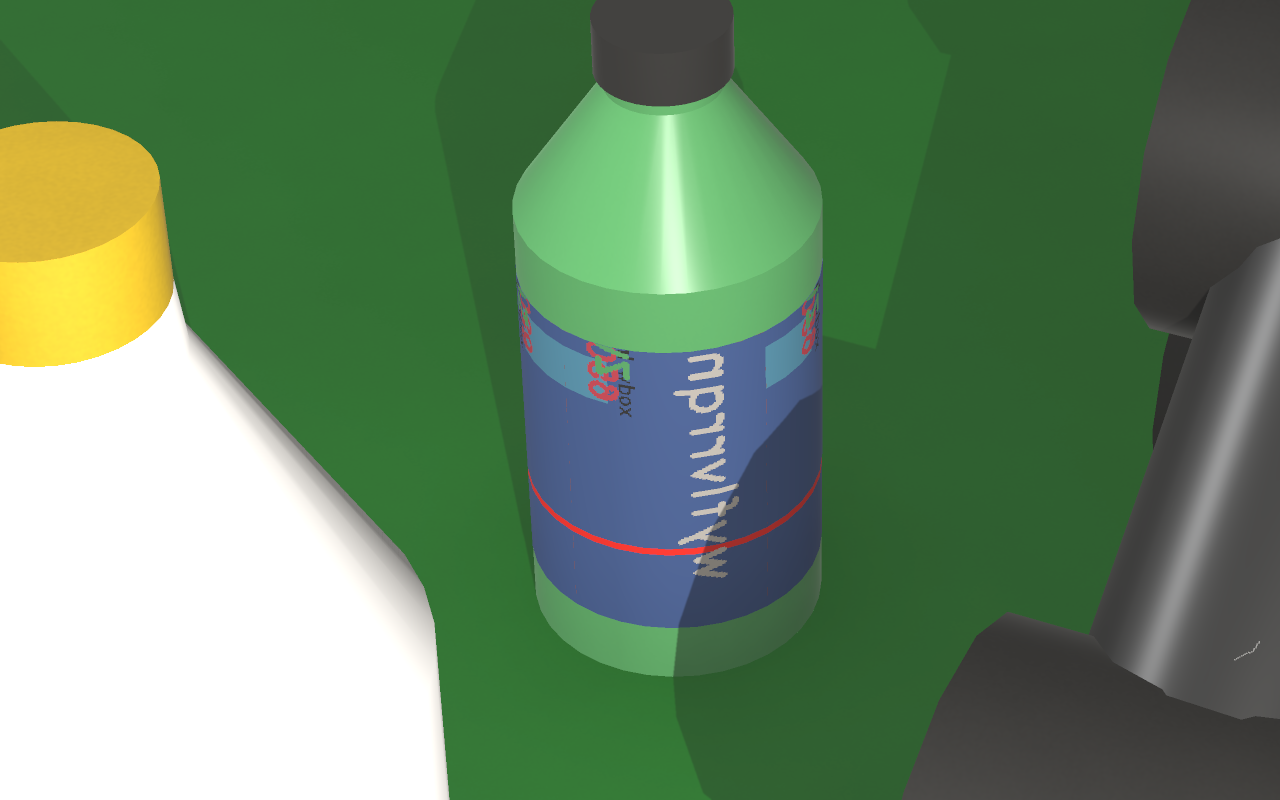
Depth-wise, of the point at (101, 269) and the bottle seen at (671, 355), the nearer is the point at (101, 269).
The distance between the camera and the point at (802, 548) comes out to 830 millimetres.
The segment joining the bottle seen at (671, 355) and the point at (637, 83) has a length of 60 millimetres.
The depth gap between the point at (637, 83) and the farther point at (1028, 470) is 131 millimetres.
